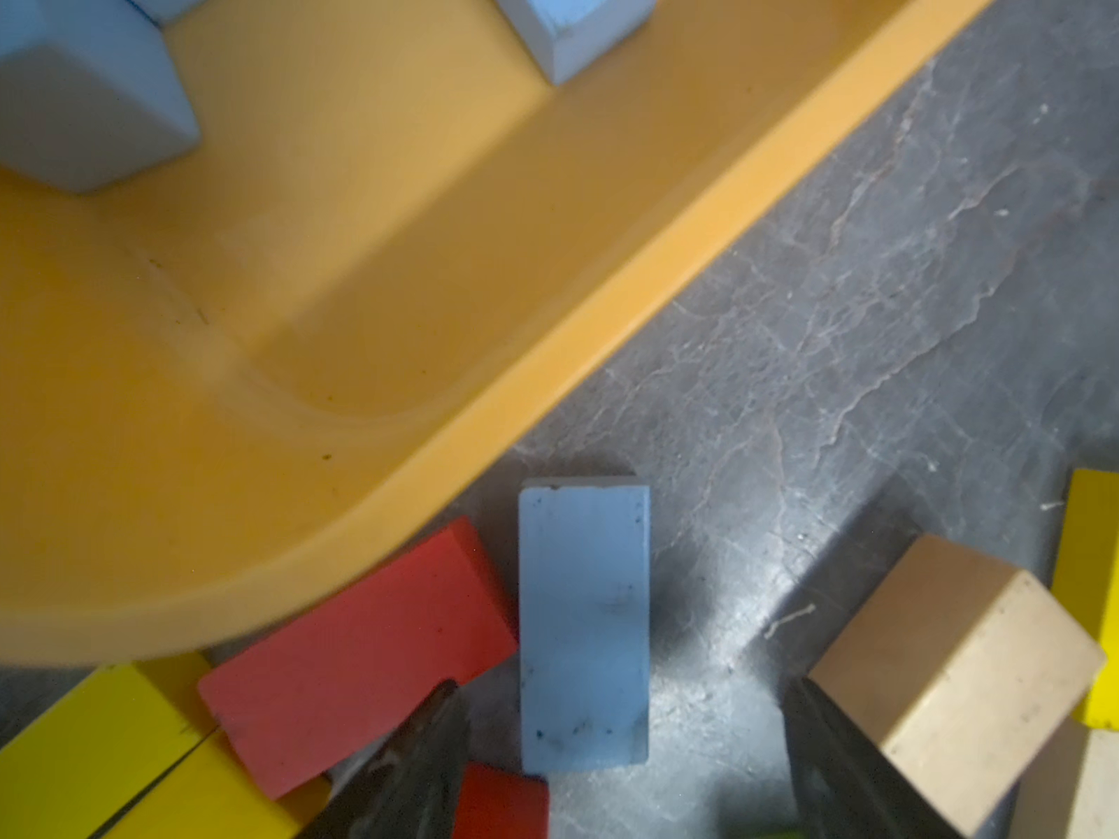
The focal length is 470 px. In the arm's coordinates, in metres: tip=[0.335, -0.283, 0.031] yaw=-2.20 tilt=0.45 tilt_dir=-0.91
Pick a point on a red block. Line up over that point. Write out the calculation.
Red block: at (355, 653)
Going straight down, the gripper lands at: (619, 663)
Gap right in the picture ~ -0.056 m
Gap up in the picture ~ 0.005 m
Picture right, in the arm's axes = (cos(yaw), sin(yaw)) = (cos(-2.20), sin(-2.20)) = (-0.589, -0.808)
Picture up, in the arm's axes = (-sin(yaw), cos(yaw)) = (0.808, -0.589)
Move = gap right * picture right + gap up * picture up = -0.056 * (-0.589, -0.808) + 0.005 * (0.808, -0.589) = (0.037, 0.042) m
New position = tip + move = (0.335, -0.283) + (0.037, 0.042) = (0.372, -0.241) m
Distance to move = sqrt(0.037**2 + 0.042**2) = 0.056 m
Lined up already (within 0.02 m)? 0.056 >= 0.02, so no
